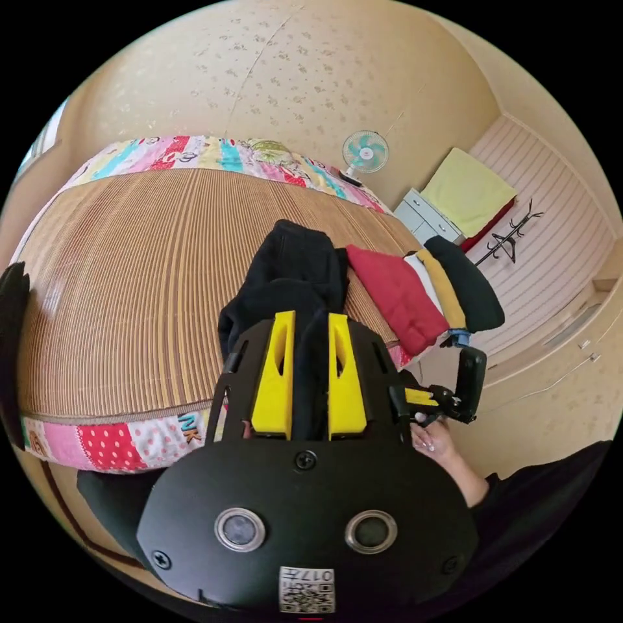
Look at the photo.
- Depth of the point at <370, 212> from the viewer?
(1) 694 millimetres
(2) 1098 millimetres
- (2)
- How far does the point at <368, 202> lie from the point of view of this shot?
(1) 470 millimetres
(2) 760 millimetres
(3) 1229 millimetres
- (3)
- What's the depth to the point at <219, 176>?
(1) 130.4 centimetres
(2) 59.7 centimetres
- (2)
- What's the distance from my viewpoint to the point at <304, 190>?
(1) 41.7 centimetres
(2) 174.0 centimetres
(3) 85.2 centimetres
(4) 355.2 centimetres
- (3)
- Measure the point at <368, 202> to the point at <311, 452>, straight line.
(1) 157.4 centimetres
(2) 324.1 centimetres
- (1)
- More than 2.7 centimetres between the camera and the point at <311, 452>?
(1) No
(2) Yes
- (2)
